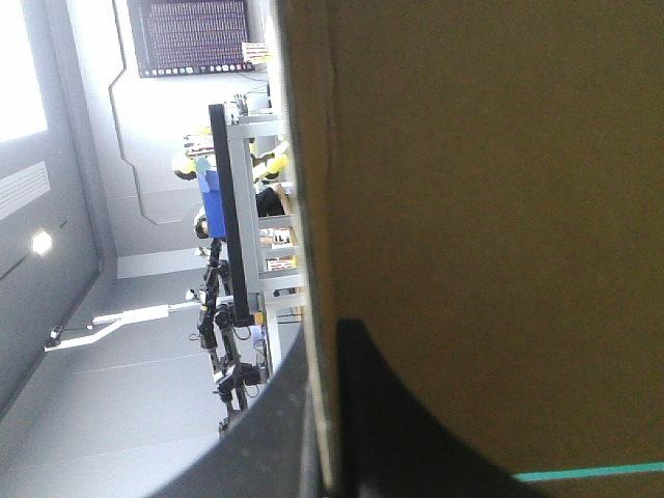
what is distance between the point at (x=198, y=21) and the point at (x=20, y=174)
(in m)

roughly 2.46 m

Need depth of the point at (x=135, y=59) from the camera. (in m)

roughly 5.54 m

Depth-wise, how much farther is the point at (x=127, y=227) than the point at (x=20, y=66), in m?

roughly 1.31 m

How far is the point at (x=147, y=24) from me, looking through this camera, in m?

roughly 5.49 m

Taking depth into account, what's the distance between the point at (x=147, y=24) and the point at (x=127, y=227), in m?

roughly 2.26 m

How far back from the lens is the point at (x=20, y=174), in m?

roughly 4.59 m

